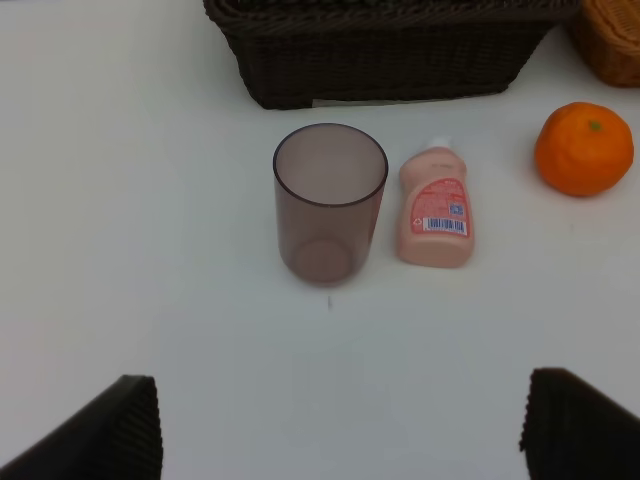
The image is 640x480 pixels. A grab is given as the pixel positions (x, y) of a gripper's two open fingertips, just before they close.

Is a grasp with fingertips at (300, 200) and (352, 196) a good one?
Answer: No

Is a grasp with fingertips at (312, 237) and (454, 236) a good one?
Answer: No

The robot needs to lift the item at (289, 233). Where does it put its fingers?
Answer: [[256, 197], [396, 209]]

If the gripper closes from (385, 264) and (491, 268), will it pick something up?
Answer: No

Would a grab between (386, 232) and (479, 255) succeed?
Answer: No

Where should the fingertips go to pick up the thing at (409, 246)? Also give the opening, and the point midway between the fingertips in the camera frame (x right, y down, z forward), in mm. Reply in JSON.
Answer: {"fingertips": [[385, 186], [473, 201]], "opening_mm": 68, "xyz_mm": [81, -39, 468]}

